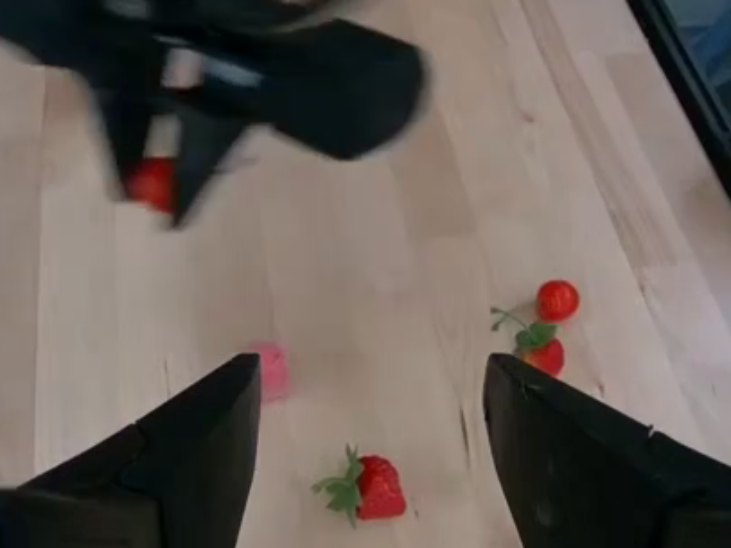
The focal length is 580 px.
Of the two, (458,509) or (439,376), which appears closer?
(458,509)

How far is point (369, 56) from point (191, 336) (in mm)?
217

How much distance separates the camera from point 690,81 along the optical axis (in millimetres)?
467

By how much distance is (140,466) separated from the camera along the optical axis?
6.3cm

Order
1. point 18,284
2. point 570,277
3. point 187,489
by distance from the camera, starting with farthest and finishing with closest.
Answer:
1. point 570,277
2. point 18,284
3. point 187,489

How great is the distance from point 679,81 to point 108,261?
44.6 centimetres

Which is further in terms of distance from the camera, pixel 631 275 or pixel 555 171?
pixel 555 171

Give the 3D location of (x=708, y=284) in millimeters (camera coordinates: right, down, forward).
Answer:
(224, 7, 397)

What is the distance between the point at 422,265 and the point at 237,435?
29.9cm

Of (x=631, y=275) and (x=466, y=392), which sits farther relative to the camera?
(x=631, y=275)

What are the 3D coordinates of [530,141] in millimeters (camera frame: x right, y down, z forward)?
(119, -96, 431)

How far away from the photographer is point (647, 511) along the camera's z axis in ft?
0.198

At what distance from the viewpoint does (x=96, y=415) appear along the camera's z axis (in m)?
0.315

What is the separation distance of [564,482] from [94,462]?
0.191 feet

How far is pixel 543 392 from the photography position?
0.086 metres

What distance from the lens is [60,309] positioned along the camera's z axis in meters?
0.338

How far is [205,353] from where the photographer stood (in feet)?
1.107

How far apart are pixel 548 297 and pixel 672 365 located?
0.288ft

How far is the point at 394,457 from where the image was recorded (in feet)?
1.067

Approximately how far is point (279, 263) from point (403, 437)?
0.428 feet

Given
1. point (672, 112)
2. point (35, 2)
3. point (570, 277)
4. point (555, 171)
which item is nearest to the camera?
point (35, 2)

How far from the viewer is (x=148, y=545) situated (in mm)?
57

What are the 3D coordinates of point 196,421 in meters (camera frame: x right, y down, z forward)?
(-0.022, 0.019, 0.075)
